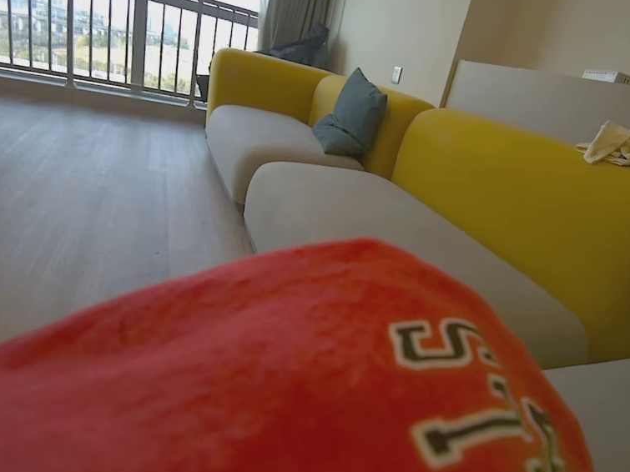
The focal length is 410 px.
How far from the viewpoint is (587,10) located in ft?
4.761

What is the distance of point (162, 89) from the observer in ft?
10.537

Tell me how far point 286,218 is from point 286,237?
0.063 m

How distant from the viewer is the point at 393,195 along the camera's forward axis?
129.8 centimetres

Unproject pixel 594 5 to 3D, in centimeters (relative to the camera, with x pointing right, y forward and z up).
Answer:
(107.6, 142.5, 89.0)

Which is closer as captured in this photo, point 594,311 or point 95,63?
point 594,311

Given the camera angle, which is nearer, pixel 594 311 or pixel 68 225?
pixel 594 311

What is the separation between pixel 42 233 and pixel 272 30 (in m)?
2.355

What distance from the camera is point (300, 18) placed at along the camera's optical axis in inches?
122.70

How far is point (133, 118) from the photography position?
9.826 feet

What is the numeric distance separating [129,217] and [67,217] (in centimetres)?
20.0

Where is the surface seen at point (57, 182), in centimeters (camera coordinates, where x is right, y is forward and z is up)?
(-106.9, 180.5, 22.6)

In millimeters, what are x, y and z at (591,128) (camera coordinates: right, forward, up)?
(810, 1116, 315)

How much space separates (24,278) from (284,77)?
5.755ft

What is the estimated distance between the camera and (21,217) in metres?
1.485

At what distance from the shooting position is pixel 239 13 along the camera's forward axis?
122.25 inches

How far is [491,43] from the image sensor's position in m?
1.796

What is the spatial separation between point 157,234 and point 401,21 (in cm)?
170.4

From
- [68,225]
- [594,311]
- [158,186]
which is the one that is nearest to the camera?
[594,311]

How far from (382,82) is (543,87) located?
3.951 ft

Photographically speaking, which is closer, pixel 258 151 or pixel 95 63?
pixel 258 151

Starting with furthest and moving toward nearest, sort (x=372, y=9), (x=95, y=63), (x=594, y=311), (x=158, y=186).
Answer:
(x=95, y=63) > (x=372, y=9) > (x=158, y=186) > (x=594, y=311)

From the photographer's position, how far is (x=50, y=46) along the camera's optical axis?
286.3 centimetres
